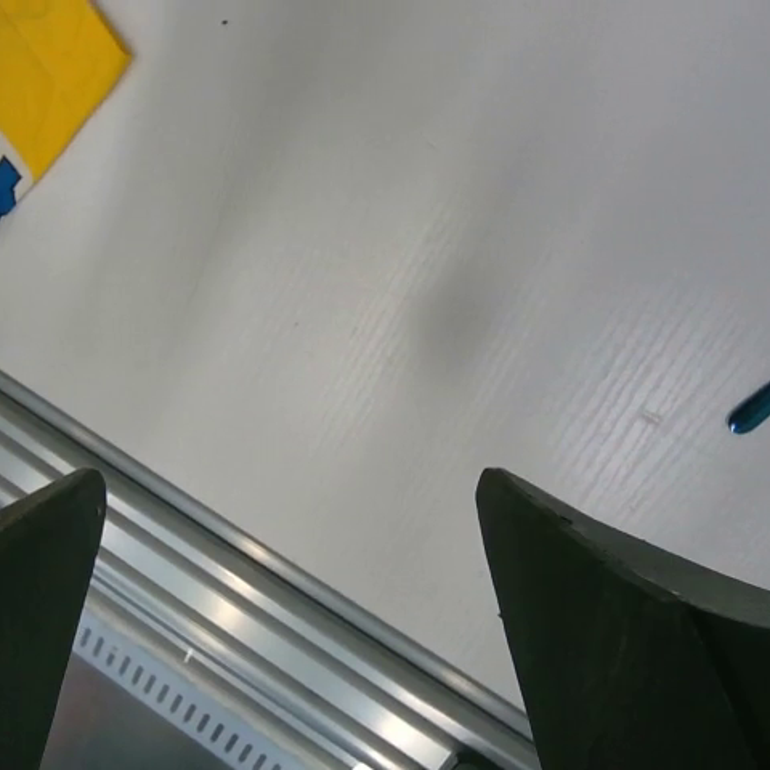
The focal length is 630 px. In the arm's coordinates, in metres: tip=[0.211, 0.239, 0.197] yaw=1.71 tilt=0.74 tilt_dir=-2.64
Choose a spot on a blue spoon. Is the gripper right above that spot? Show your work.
Blue spoon: pixel (756, 409)
Spot straight below the gripper: (403, 366)
Offset right in the picture ≈ 0.157 m
Offset up in the picture ≈ -0.011 m
Picture right, in the arm's axes = (cos(yaw), sin(yaw)) = (cos(1.71), sin(1.71)) = (-0.139, 0.990)
Picture up, in the arm's axes = (-sin(yaw), cos(yaw)) = (-0.990, -0.139)
Move = offset right × picture right + offset up × picture up = 0.157 × (-0.139, 0.990) + (-0.011) × (-0.990, -0.139) = (-0.011, 0.157) m
Target = tip + move = (0.211, 0.239) + (-0.011, 0.157) = (0.200, 0.396) m
Length of the move = √((-0.011)² + 0.157²) = 0.157 m
Lined up (within 0.02 m)? 0.157 ≥ 0.02, so no
